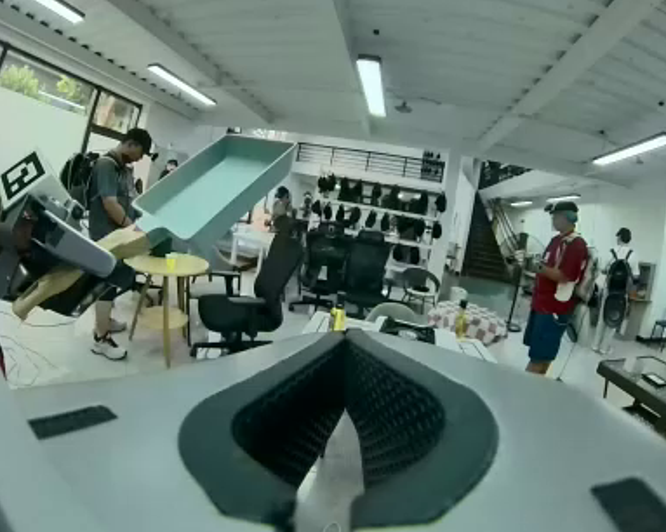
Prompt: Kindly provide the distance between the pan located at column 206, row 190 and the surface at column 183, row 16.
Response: 2.85 m

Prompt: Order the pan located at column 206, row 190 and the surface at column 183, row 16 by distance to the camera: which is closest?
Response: the pan located at column 206, row 190

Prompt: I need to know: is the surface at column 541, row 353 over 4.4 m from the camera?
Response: no

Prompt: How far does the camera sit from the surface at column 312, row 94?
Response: 3.23 m

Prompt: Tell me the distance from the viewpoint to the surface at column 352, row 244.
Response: 3.06 m

